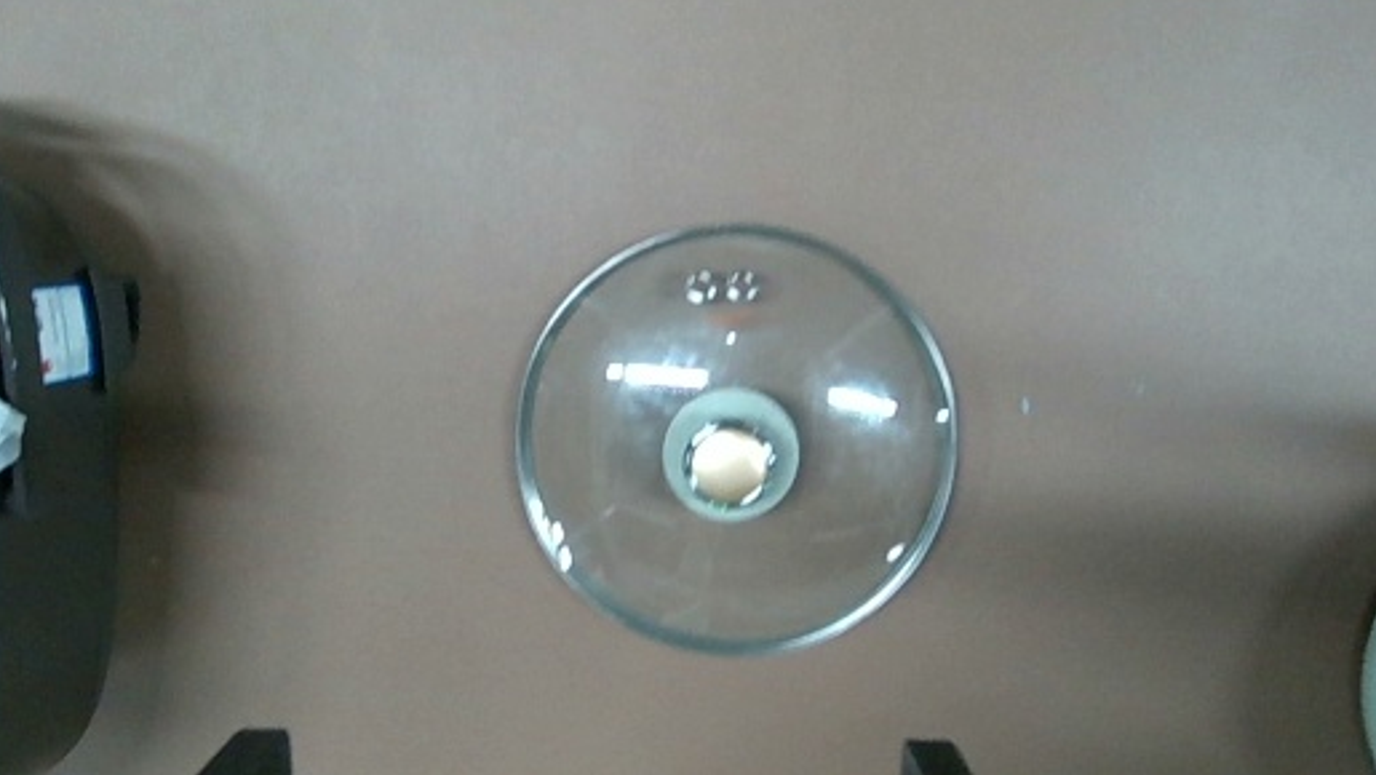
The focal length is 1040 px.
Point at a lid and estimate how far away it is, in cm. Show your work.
Location: (741, 412)
Edge pixels: (519, 438), (955, 438)
Span in pixels = 955 - 519 = 436 px
True span ~ 24.0 cm
Distance from the camera = focal length * true span / span in pixels = 1040 * 24.0 / 436 = 57.2 cm
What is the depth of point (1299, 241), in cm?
53.6
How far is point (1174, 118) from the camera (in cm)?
53.1
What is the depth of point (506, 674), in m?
0.604
